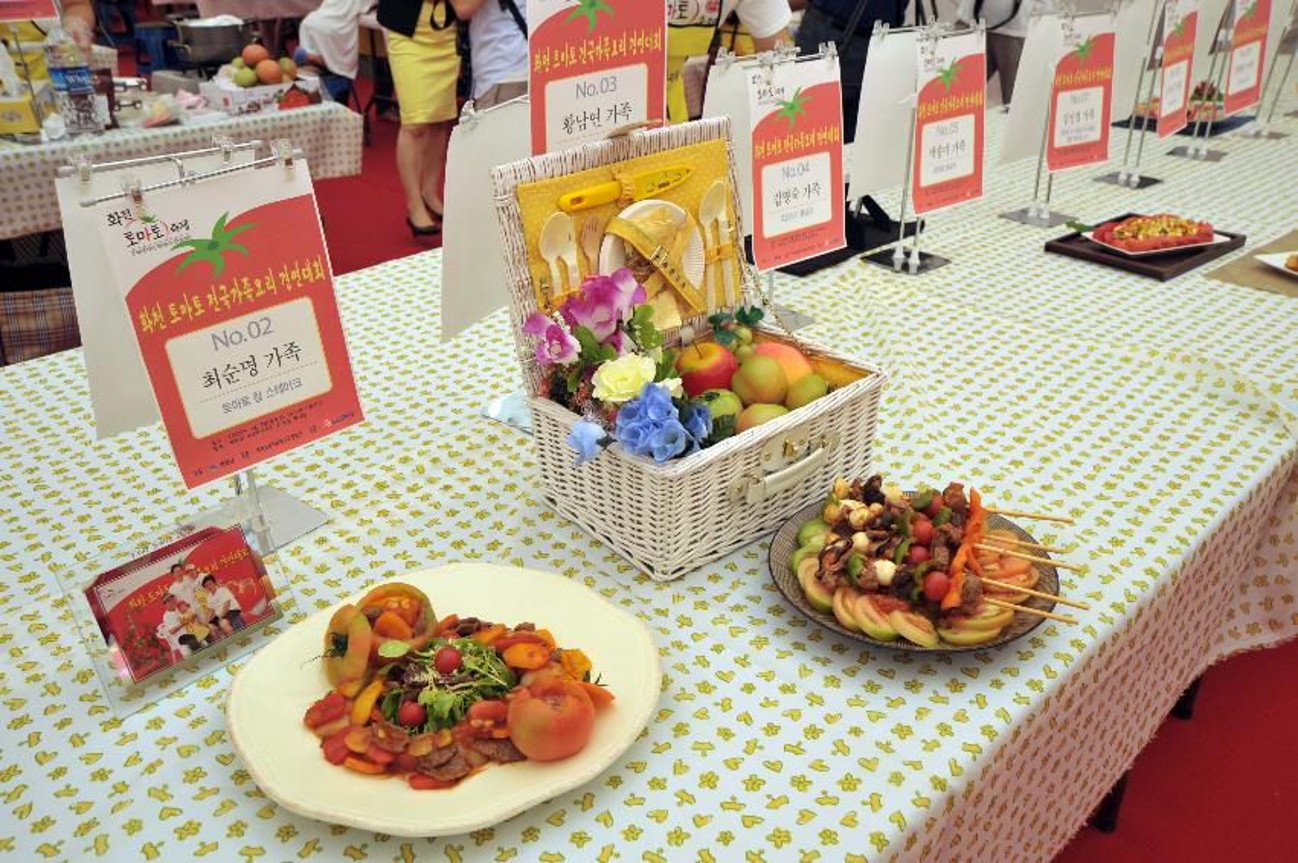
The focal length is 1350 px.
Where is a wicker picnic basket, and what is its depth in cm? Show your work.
Location: (713, 474)
Endpoints: (525, 163), (754, 538)
Size in pixels = √((754 - 525)² + (538 - 163)²) = 439 px
Actual size ≈ 43.6 cm
Distance from the camera = focal length × actual size / size in pixels = 1350 × 43.6 / 439 = 134.1 cm
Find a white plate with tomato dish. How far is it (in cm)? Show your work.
Location: (443, 700)
Endpoints: (232, 737), (656, 660)
Size in pixels = √((656 - 232)² + (737 - 660)²) = 431 px
Actual size ≈ 34.9 cm
Distance from the camera = focal length × actual size / size in pixels = 1350 × 34.9 / 431 = 109.3 cm
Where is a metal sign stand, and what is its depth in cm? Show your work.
Location: (249, 497)
Endpoints: (176, 153), (270, 552)
Size in pixels = √((270 - 176)² + (552 - 153)²) = 410 px
Actual size ≈ 42.2 cm
Distance from the camera = focal length × actual size / size in pixels = 1350 × 42.2 / 410 = 139.0 cm
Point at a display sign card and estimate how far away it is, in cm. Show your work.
Location: (232, 316)
Endpoints: (199, 182), (272, 456)
Size in pixels = √((272 - 199)² + (456 - 182)²) = 284 px
Actual size ≈ 26.0 cm
Distance from the camera = focal length × actual size / size in pixels = 1350 × 26.0 / 284 = 123.6 cm
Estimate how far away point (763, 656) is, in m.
1.231
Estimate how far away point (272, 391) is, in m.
1.283
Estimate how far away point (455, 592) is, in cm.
123.9
